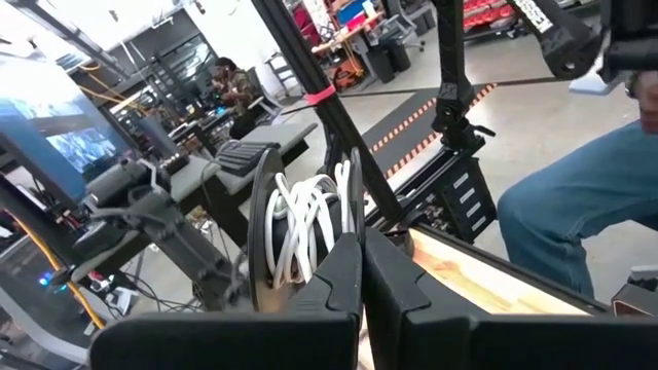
camera distance: the spot at pixel 87,130 less than the spot at pixel 334,285?
no
Which is nearer to the camera, would you say: the spot at pixel 584,115 or the spot at pixel 114,31?
the spot at pixel 584,115
What's the as-the-crow-flies distance from the spot at pixel 334,285 to the spot at pixel 638,139, in m?
0.772m
closer to camera: the spot at pixel 634,243 or the spot at pixel 638,139?
the spot at pixel 638,139
